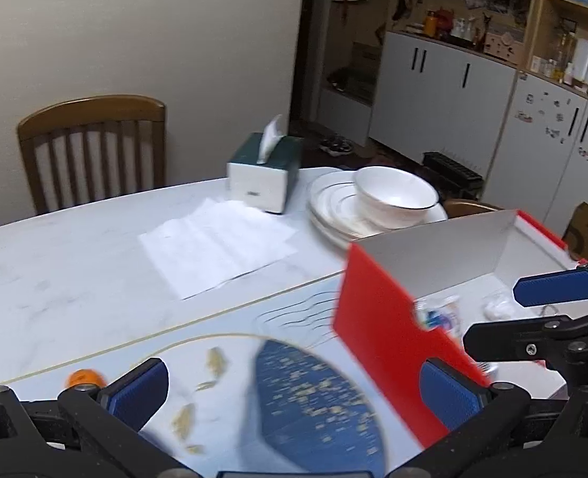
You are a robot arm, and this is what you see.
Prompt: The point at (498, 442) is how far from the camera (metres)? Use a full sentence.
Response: The point at (498, 442) is at a depth of 0.069 metres.

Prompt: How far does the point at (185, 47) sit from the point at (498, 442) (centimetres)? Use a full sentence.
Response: The point at (498, 442) and the point at (185, 47) sit about 126.6 centimetres from each other.

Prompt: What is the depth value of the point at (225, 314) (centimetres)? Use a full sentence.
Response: Looking through the camera, the point at (225, 314) is about 41.0 centimetres away.

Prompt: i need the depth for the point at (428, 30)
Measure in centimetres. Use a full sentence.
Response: From the viewpoint of this photo, the point at (428, 30) is 225.9 centimetres away.

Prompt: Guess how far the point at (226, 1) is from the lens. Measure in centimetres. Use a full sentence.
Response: Relative to the camera, the point at (226, 1) sits at a depth of 107.5 centimetres.

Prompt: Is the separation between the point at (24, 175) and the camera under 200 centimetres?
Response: yes

